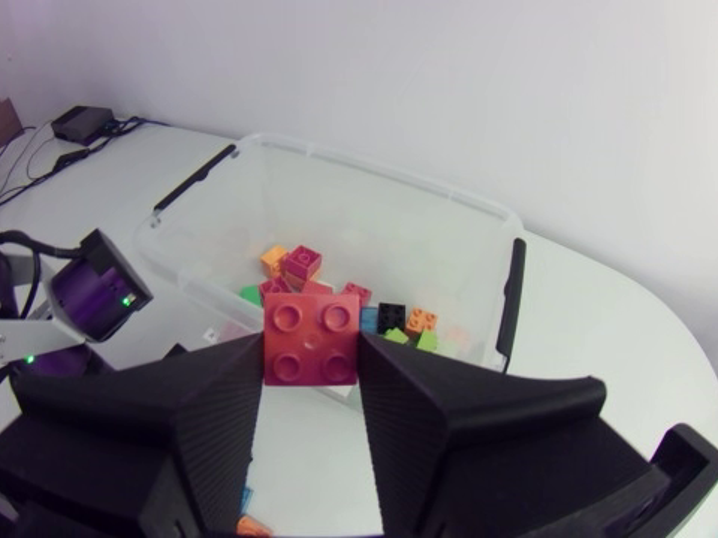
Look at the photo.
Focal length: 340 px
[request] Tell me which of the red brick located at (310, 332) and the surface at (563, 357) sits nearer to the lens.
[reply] the red brick located at (310, 332)
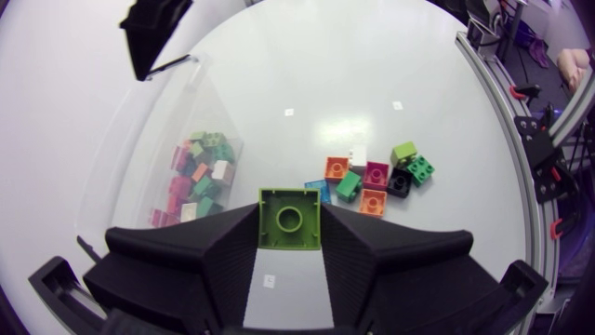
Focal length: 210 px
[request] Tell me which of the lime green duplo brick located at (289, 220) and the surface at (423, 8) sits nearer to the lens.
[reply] the lime green duplo brick located at (289, 220)
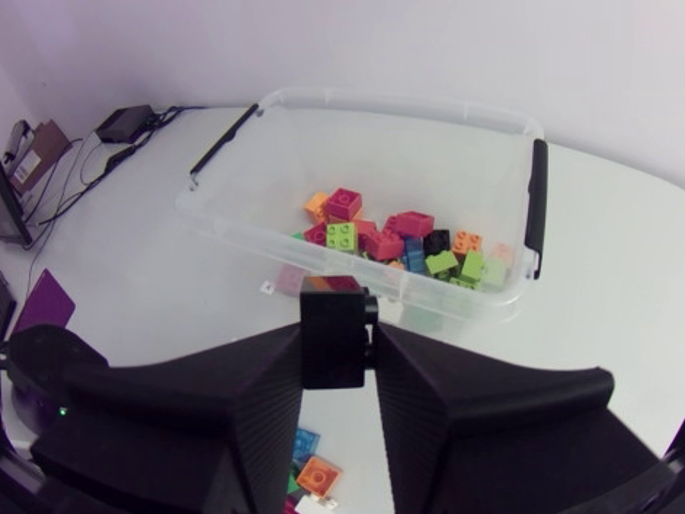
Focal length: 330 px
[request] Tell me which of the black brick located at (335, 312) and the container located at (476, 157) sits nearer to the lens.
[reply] the black brick
